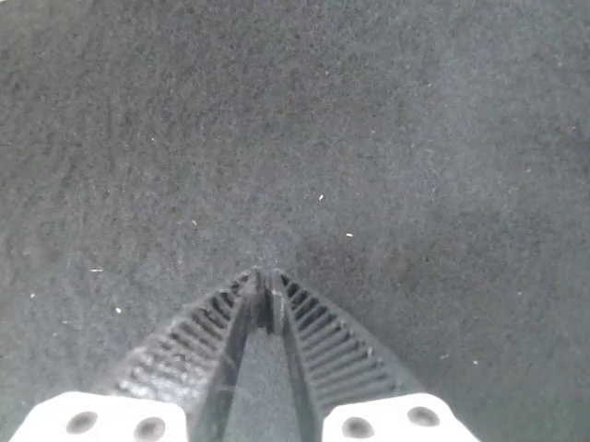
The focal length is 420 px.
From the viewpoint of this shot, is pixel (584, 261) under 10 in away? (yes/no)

Yes

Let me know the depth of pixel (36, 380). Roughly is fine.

6 in

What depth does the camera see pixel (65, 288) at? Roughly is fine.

6 in

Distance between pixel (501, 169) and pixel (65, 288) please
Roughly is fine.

6 in

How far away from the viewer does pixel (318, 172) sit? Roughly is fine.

6 in

